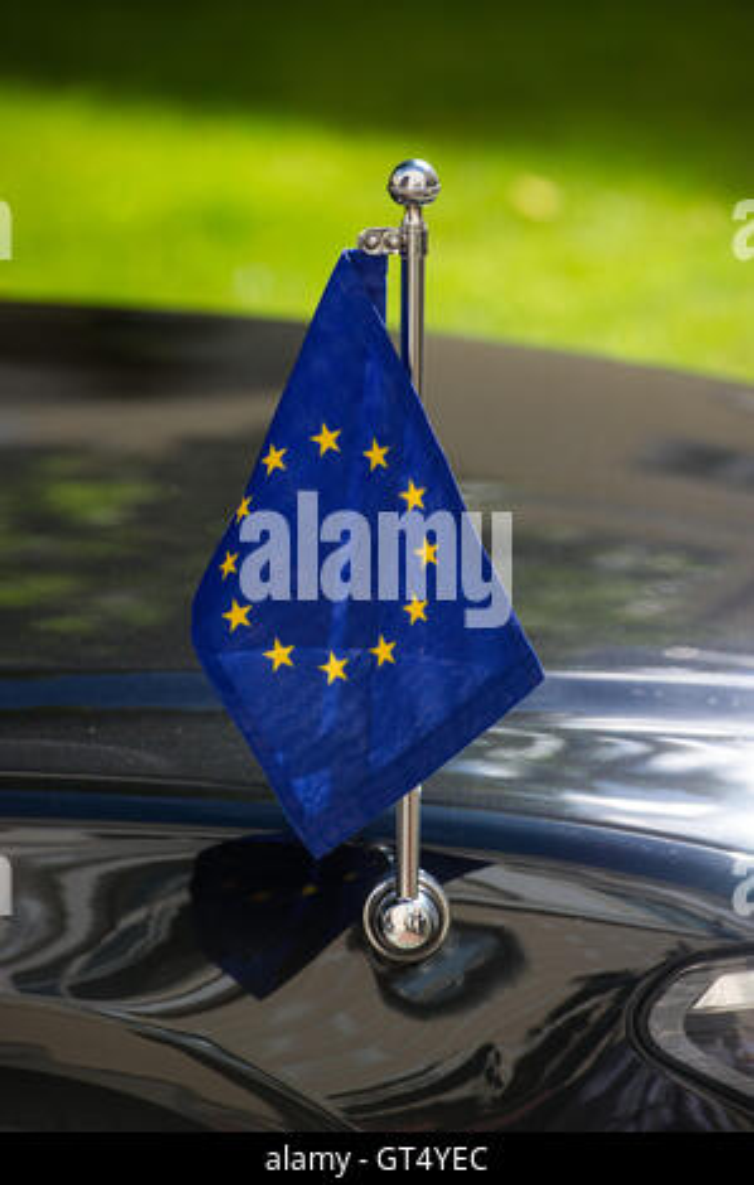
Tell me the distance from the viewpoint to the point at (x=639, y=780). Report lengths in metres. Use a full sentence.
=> Judging by eye, the point at (x=639, y=780) is 1.4 metres from the camera.
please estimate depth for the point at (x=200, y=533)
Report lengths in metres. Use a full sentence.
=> From the lens, the point at (x=200, y=533) is about 1.7 metres away.
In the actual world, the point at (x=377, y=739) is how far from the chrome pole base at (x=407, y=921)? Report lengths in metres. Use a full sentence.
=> The 3D distance between the point at (x=377, y=739) and the chrome pole base at (x=407, y=921) comes to 0.1 metres.
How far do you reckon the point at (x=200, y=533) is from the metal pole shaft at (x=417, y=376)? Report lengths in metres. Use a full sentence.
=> The point at (x=200, y=533) and the metal pole shaft at (x=417, y=376) are 0.4 metres apart.
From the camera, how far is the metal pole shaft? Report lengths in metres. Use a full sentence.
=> The metal pole shaft has a depth from the camera of 1.4 metres.
